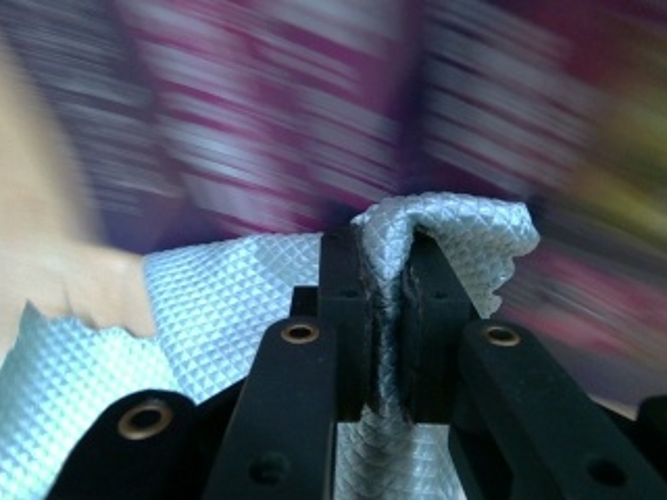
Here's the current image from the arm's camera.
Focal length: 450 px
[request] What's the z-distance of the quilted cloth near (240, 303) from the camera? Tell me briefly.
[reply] Measured from the camera, the quilted cloth near (240, 303) is 4.9 in away.
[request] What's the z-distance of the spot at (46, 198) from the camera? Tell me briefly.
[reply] Measured from the camera, the spot at (46, 198) is 6.4 in away.
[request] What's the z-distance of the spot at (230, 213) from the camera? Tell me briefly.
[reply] Measured from the camera, the spot at (230, 213) is 6.1 in away.
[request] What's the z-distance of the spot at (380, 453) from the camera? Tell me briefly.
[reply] Measured from the camera, the spot at (380, 453) is 3.5 in away.
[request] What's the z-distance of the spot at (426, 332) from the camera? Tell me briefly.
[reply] Measured from the camera, the spot at (426, 332) is 2.9 in away.
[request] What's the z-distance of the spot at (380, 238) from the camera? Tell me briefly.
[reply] Measured from the camera, the spot at (380, 238) is 3.6 in away.
